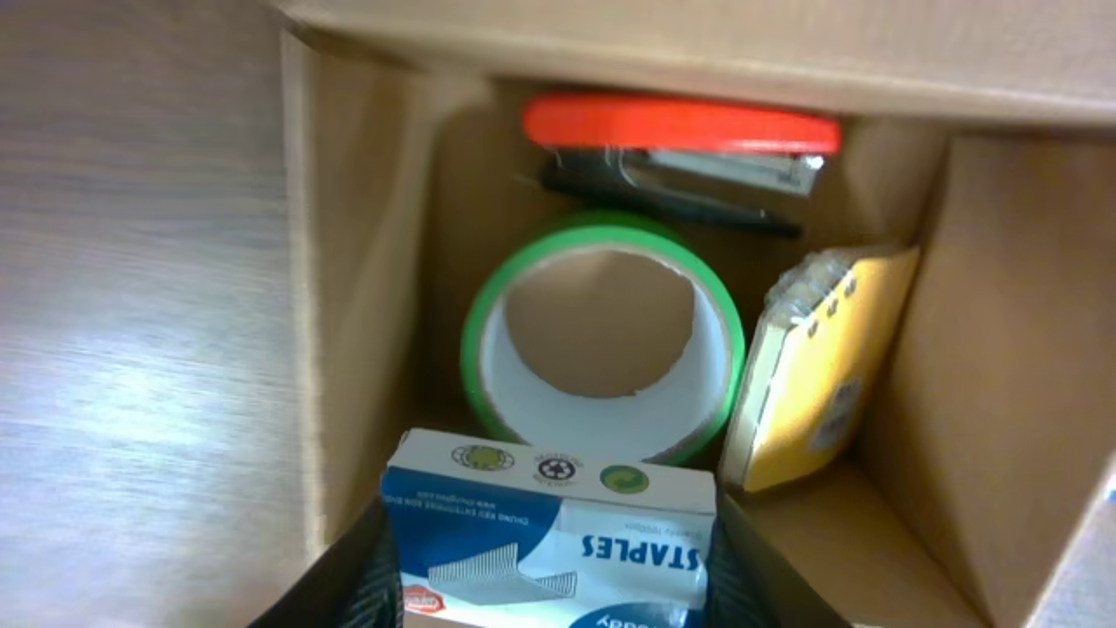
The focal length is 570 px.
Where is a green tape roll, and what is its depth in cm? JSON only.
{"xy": [653, 426], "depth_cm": 20.9}
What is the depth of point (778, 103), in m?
0.164
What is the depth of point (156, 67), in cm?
20.9
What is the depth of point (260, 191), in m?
0.222
